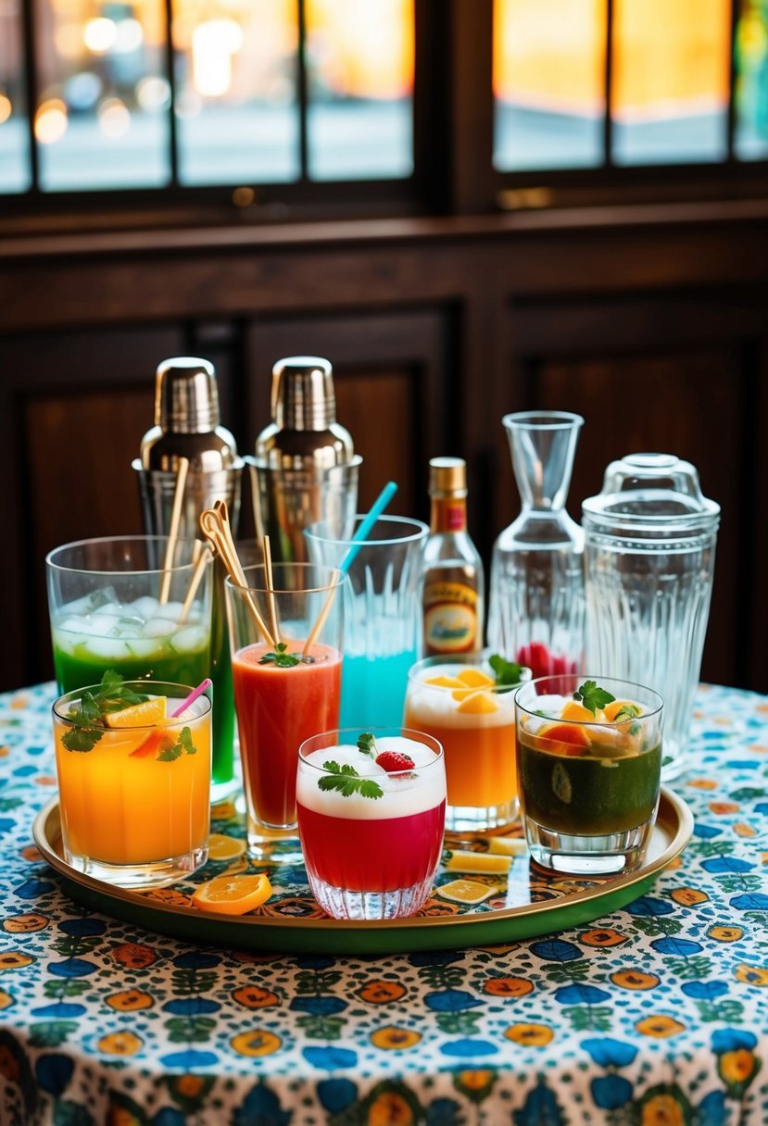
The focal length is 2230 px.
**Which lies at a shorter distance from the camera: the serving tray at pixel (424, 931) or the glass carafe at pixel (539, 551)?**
The serving tray

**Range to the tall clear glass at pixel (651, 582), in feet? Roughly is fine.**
5 ft

